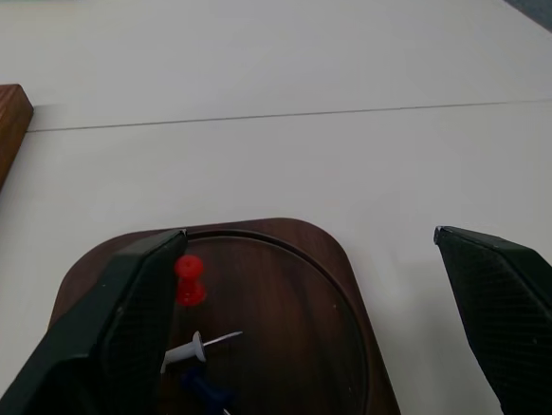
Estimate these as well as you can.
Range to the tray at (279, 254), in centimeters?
Maybe 13.5 centimeters.
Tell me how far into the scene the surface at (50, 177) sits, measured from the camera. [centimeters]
Approximately 17.0 centimeters.
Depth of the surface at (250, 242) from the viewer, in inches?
5.5 inches.
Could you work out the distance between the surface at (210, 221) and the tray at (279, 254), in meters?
~0.037 meters
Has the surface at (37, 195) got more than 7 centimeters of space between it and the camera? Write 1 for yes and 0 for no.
1
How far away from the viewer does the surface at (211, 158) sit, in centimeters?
Its depth is about 18.4 centimeters.
